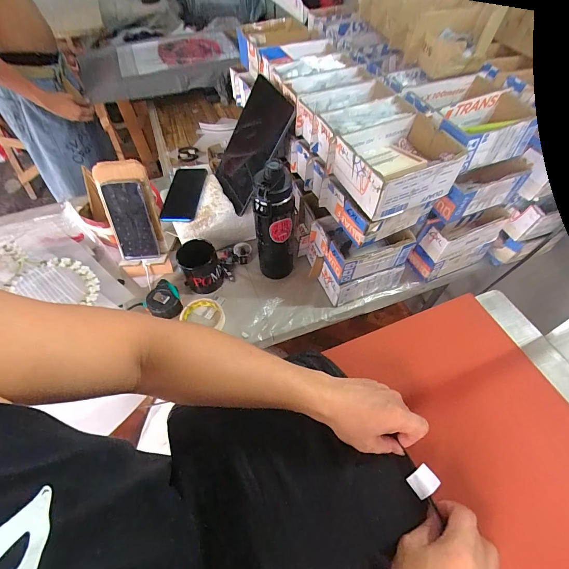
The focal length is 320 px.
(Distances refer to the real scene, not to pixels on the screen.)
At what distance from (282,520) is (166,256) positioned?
1.881 ft

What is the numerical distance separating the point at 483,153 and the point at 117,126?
2.609m

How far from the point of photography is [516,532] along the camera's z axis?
0.377 meters

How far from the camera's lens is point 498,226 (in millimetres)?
656

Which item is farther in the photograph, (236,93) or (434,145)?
(236,93)

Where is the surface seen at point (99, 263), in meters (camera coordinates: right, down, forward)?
(-0.447, -0.051, 0.777)

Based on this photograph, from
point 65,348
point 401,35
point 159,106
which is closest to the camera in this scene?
point 65,348

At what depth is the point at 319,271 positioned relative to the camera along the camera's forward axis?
732 mm

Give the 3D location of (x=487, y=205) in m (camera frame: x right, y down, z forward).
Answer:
(0.386, -0.150, 0.611)

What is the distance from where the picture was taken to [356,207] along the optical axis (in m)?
0.546

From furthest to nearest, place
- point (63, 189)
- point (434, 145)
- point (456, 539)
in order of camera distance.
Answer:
point (63, 189), point (434, 145), point (456, 539)

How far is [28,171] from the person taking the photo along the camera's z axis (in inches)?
87.05

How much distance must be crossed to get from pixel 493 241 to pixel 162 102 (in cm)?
120.9

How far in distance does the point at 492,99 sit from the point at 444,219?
226mm

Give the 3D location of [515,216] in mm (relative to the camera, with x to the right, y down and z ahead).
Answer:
(485, -143, 672)

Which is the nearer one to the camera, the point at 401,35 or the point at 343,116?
the point at 343,116

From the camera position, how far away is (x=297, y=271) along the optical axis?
0.775 metres

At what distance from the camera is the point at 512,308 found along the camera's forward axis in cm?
58.0

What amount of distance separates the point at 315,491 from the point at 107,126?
8.558ft

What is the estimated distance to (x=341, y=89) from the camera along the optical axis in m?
0.623

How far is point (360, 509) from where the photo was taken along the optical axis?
39.4 cm

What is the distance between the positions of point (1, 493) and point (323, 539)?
354 millimetres

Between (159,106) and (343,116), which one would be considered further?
(159,106)
